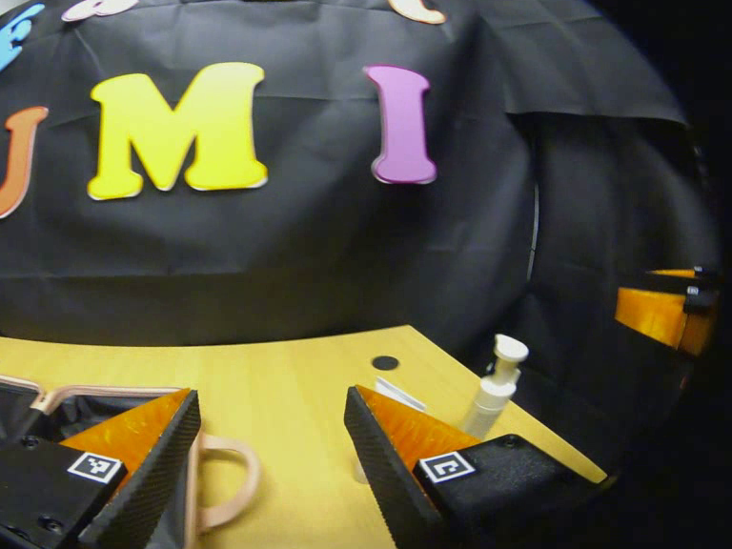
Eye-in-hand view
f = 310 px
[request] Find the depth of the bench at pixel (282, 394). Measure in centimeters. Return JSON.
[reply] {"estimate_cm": 42.0}
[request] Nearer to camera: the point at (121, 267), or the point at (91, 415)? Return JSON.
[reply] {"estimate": "point at (91, 415)"}
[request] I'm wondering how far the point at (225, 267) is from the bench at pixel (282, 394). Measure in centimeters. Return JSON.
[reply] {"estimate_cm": 27.4}
